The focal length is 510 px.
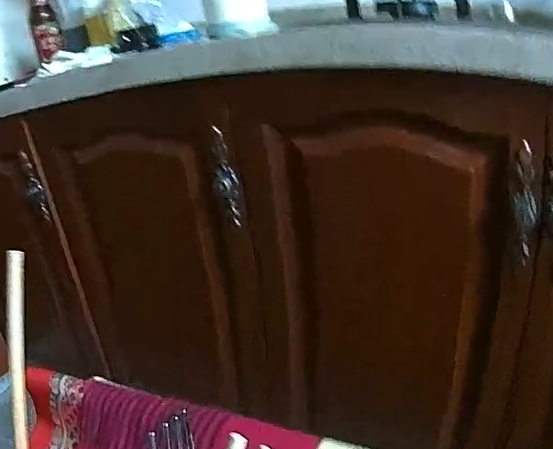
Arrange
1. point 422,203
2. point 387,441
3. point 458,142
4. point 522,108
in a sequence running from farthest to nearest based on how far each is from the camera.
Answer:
point 387,441, point 422,203, point 458,142, point 522,108

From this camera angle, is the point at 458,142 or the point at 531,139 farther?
the point at 458,142

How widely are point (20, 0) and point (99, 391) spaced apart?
1.26 meters

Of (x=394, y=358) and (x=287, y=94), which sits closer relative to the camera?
(x=287, y=94)

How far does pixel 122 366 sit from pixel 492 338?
74.7 cm

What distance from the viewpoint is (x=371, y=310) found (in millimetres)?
709

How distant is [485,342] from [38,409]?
56.2 cm

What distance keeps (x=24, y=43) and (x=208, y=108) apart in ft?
2.81

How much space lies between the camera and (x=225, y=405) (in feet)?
3.03

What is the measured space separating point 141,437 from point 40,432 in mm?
135

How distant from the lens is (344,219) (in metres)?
0.67

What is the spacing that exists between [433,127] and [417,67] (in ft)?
0.24

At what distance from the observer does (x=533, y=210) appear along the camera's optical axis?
0.55 meters

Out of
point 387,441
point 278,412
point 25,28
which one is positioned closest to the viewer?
point 387,441

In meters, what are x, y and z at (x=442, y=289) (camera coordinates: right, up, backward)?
(0.221, -0.072, -0.649)

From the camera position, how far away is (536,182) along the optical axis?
541 millimetres

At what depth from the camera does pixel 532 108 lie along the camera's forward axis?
512 mm

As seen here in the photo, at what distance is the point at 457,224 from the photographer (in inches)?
23.95

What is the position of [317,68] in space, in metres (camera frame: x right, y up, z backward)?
(0.056, 0.191, -0.601)

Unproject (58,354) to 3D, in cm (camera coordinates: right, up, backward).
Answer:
(-51.7, -30.1, -110.3)

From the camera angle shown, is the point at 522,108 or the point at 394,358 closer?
the point at 522,108

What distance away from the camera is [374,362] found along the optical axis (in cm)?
73.9

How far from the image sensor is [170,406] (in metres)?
0.35
